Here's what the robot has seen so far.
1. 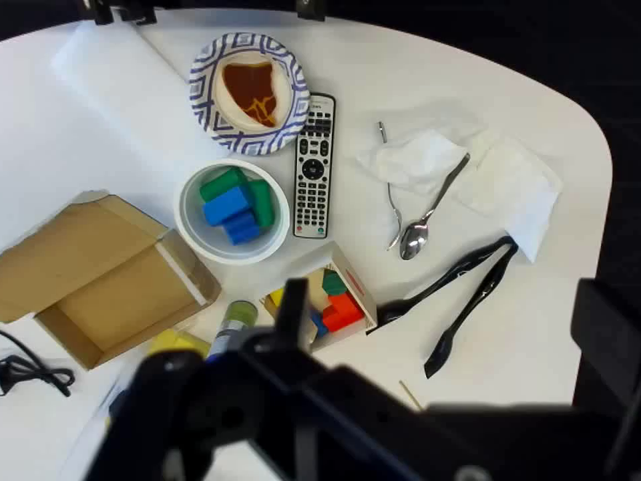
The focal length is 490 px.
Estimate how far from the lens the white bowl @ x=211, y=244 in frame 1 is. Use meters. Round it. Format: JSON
{"result_m": 0.72}
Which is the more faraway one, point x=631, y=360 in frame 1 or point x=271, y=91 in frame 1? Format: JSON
{"result": "point x=271, y=91 in frame 1"}
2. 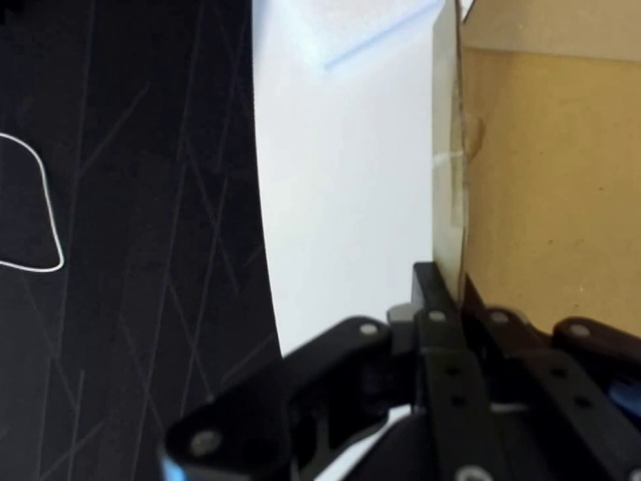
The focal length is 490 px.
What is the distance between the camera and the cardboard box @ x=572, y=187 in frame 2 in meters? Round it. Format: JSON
{"result_m": 0.19}
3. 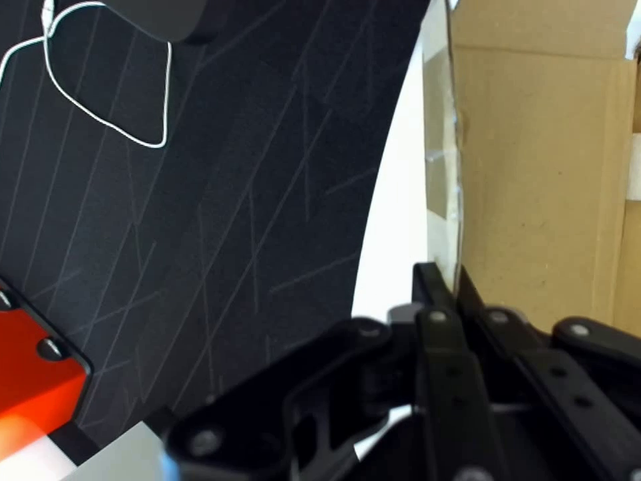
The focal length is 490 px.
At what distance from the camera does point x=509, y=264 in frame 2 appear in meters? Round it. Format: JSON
{"result_m": 0.19}
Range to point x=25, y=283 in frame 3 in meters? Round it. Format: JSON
{"result_m": 1.82}
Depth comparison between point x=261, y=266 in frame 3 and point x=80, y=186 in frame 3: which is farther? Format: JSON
{"result": "point x=80, y=186 in frame 3"}
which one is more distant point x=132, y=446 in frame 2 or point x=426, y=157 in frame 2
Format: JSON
{"result": "point x=132, y=446 in frame 2"}
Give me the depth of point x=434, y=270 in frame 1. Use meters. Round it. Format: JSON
{"result_m": 0.77}
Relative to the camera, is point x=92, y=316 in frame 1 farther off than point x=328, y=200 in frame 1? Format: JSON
{"result": true}
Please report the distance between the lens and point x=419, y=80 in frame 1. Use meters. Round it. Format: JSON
{"result_m": 0.65}
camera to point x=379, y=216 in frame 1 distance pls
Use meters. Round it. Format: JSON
{"result_m": 0.73}
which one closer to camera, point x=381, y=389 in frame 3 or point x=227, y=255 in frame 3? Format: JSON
{"result": "point x=381, y=389 in frame 3"}
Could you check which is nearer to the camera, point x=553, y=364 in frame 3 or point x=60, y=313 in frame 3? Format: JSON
{"result": "point x=553, y=364 in frame 3"}
